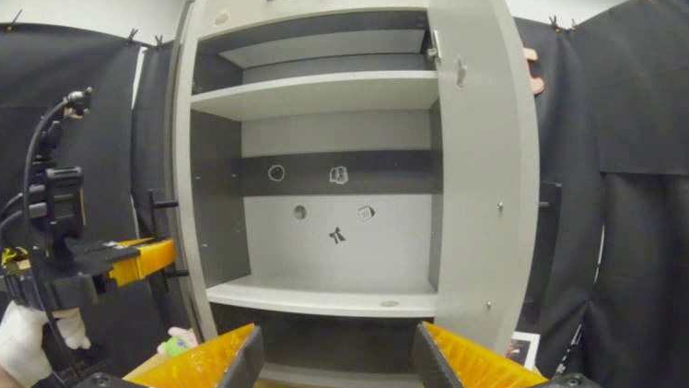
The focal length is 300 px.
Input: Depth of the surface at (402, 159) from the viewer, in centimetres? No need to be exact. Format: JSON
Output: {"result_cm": 75}
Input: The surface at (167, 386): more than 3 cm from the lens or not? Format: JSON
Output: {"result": true}
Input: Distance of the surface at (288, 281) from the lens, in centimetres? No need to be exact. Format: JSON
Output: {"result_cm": 77}
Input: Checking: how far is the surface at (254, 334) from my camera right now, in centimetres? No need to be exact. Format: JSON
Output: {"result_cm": 13}
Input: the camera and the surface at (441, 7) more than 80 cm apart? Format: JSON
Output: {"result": false}
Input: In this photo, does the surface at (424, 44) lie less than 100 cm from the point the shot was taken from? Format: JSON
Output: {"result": true}
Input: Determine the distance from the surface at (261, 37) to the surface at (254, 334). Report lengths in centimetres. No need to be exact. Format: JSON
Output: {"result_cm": 62}
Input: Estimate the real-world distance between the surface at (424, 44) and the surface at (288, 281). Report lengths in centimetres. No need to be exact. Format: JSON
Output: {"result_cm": 78}
